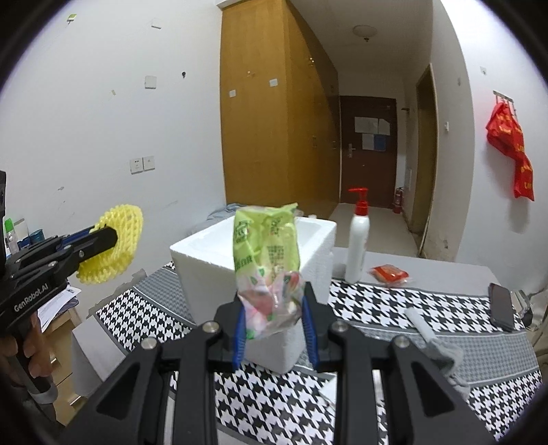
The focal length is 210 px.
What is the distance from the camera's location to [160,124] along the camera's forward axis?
1047 mm

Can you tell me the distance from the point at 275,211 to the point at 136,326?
0.377 metres

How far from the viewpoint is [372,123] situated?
3069 mm

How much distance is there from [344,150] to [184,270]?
386.2 centimetres

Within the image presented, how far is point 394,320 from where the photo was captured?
309 millimetres

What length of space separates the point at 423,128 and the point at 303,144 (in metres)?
1.717

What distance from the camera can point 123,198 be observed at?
3.076 feet

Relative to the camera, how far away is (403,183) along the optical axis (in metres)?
3.180

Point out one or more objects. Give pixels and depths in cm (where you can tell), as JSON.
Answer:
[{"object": "table", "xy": [394, 301], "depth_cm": 35.4}, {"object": "grey cloth", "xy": [445, 353]}]

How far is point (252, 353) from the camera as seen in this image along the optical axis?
245mm

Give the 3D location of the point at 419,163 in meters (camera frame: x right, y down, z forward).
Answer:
(1.866, -0.902, 2.130)

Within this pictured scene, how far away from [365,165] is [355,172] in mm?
236

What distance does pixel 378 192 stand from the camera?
11.484 feet

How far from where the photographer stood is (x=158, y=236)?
1.204m

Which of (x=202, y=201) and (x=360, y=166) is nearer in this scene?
(x=202, y=201)

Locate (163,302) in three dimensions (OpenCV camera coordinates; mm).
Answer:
(-234, 146, 381)

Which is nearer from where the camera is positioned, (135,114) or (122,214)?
(122,214)

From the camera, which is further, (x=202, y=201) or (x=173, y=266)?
(x=202, y=201)
